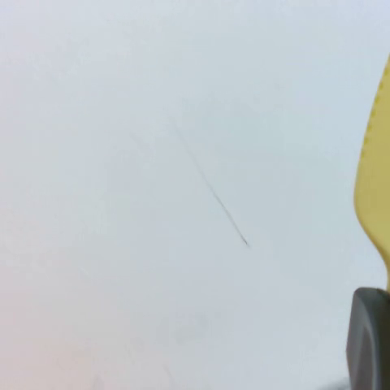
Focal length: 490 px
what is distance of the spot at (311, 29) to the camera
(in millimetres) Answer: Approx. 375 millimetres.
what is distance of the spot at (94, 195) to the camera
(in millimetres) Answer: Approx. 307 millimetres.
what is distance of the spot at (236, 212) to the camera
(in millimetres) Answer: Approx. 382 millimetres.
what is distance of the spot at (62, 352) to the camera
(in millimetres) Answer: Approx. 325 millimetres.
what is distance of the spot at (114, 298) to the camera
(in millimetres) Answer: Approx. 338 millimetres.
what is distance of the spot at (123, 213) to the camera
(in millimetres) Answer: Approx. 324 millimetres.
